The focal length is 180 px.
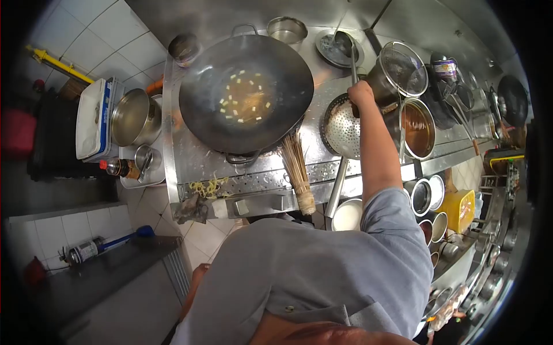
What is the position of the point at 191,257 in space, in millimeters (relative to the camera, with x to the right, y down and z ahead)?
(-716, 865, 1358)

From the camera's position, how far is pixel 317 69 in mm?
687

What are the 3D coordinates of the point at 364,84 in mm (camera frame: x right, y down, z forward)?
(269, -225, 411)

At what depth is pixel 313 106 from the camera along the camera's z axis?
68.0 centimetres

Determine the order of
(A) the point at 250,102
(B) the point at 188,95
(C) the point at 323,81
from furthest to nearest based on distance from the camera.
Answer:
(C) the point at 323,81 > (A) the point at 250,102 > (B) the point at 188,95

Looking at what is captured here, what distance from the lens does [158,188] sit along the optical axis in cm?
136.3

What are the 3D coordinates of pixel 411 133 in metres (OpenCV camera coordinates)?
(0.471, -0.102, 0.439)

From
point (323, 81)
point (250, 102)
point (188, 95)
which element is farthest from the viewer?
point (323, 81)

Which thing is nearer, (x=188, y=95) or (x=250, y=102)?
(x=188, y=95)

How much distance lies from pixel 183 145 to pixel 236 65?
0.399 metres

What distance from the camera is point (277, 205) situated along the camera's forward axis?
63.4cm

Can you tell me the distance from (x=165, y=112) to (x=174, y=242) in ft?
3.795

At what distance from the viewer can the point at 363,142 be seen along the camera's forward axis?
1.225ft

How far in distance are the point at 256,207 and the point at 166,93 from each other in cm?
65.9

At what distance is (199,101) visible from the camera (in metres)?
0.550

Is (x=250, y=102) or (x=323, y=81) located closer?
(x=250, y=102)

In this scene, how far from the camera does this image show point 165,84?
2.229 feet

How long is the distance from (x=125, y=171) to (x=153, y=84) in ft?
2.460

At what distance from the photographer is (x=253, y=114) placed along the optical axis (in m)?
0.609

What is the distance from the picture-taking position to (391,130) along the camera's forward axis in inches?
20.70

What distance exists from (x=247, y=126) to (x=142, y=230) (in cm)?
157.3

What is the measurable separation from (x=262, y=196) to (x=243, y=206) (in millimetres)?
76
